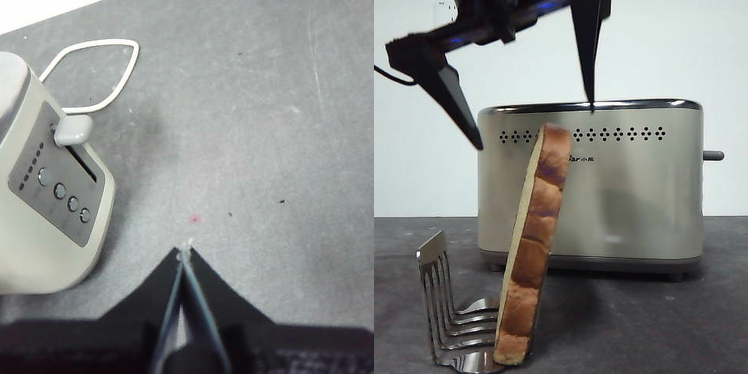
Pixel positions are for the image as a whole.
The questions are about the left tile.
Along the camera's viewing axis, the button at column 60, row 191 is 11.3 in out.
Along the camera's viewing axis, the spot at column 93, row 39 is 23.9 in out.
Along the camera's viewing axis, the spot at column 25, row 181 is 10.0 in out.
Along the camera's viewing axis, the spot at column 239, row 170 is 14.9 in out.
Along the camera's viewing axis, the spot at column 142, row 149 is 17.1 in out.
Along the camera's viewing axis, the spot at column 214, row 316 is 3.2 in out.
